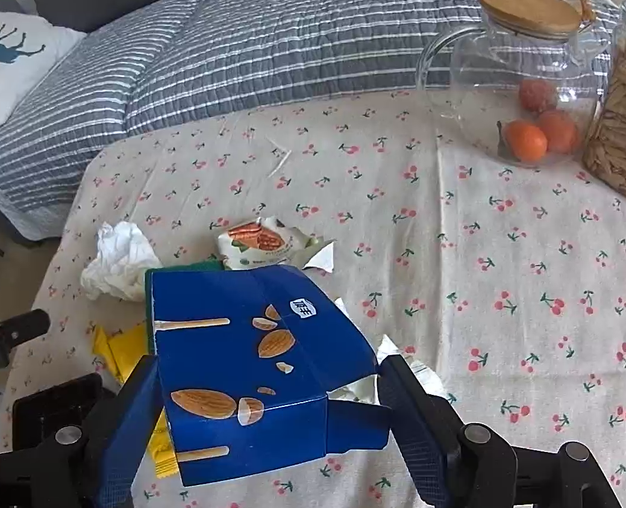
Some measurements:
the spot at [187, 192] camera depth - 351 mm
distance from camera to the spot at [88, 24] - 736 mm
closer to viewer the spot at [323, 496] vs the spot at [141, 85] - The spot at [323, 496]
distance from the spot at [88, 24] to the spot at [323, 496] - 1129 mm
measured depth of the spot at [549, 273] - 220 mm
